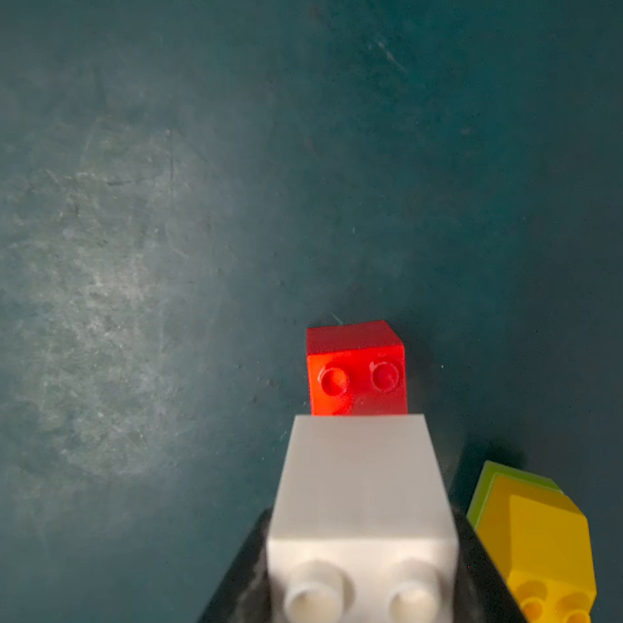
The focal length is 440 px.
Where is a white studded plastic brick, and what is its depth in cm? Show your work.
Position in the image: (363, 533)
Edge pixels: (266, 549), (456, 549)
Apparent span = 456 − 266 = 190 px
Physical span ≈ 3.2 cm
Distance from the camera = focal length × physical span / apparent span = 440 × 3.2 / 190 = 7.4 cm
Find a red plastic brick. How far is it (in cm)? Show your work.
Position in the image: (354, 352)
Edge pixels: (308, 371), (405, 366)
Apparent span = √((405 − 308)² + (371 − 366)²) = 97 px
Physical span ≈ 3.2 cm
Distance from the camera = focal length × physical span / apparent span = 440 × 3.2 / 97 = 14.5 cm
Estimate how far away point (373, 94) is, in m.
0.17
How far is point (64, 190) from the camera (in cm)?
16.4
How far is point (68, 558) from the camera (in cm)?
17.6
